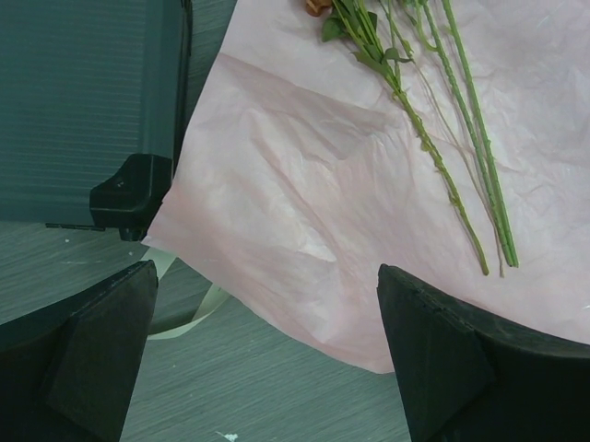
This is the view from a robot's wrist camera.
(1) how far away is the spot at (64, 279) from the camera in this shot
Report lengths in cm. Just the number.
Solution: 33.8
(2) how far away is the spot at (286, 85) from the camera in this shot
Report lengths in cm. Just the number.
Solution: 37.8
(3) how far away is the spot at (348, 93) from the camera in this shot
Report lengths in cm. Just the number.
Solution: 39.1
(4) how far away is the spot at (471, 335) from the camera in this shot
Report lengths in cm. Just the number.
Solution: 8.2
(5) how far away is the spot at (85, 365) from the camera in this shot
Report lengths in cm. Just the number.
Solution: 9.0
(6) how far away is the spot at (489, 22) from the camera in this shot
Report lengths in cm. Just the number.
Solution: 43.0
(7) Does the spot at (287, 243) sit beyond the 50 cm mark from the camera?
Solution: No.
